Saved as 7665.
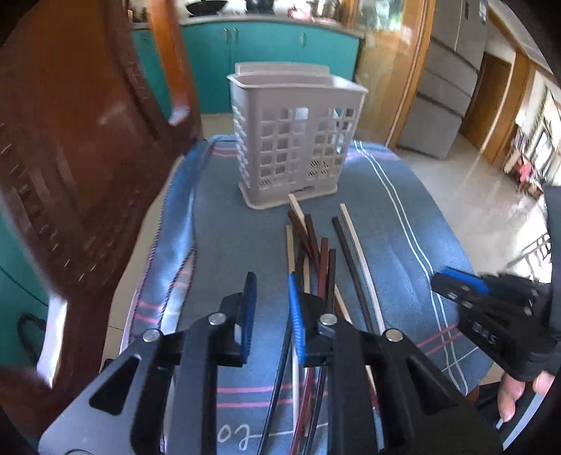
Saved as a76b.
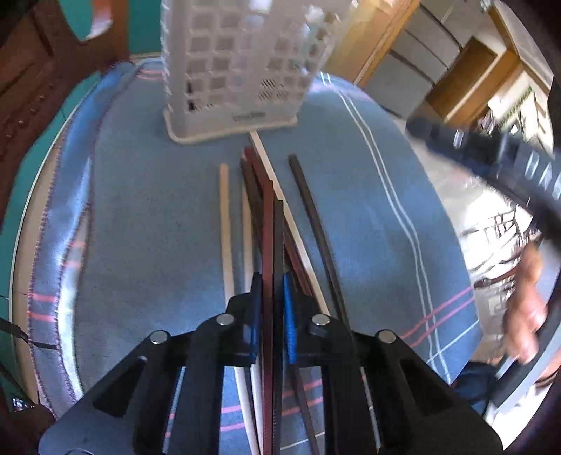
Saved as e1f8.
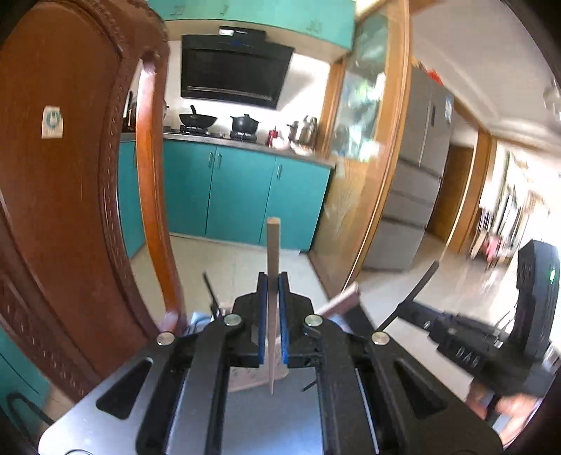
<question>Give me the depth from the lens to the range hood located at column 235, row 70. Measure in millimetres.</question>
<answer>Around 1369 mm</answer>
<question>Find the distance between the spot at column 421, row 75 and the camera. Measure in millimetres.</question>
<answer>Around 1090 mm</answer>
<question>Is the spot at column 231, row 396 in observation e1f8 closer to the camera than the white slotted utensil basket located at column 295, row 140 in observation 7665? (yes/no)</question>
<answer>No</answer>
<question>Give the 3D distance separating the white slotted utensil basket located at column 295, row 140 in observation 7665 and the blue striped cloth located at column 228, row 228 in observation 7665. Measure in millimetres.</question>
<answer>Around 128 mm</answer>
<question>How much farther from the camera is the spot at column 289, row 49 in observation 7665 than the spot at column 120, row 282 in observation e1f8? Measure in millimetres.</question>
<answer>854 mm</answer>
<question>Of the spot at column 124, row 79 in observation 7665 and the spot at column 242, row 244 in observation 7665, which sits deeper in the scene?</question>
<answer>The spot at column 242, row 244 in observation 7665</answer>
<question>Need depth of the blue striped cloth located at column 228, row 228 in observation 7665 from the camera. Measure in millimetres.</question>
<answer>Around 256 mm</answer>
